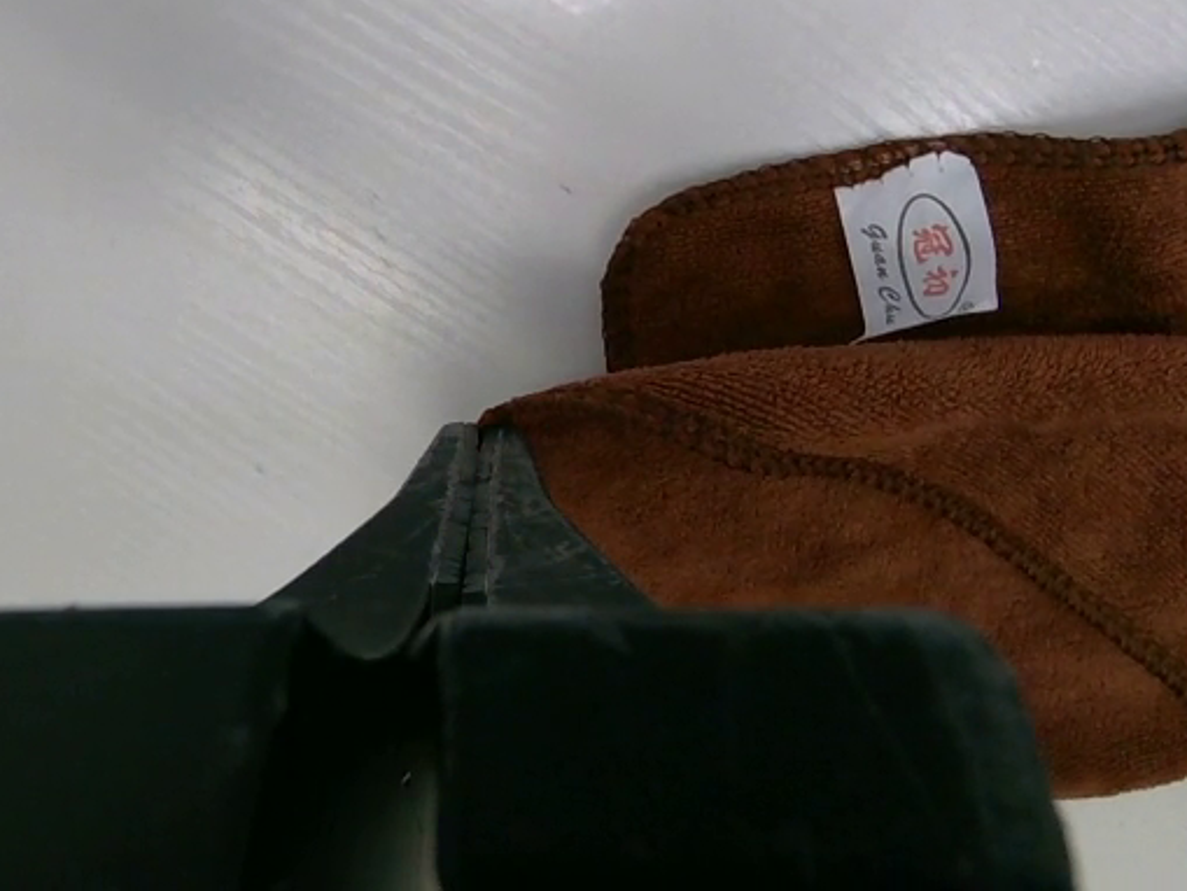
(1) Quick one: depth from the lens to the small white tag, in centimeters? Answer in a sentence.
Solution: The small white tag lies at roughly 16.3 cm from the camera.
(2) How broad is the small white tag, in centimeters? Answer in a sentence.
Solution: The span of the small white tag from edge to edge is 2.4 cm.
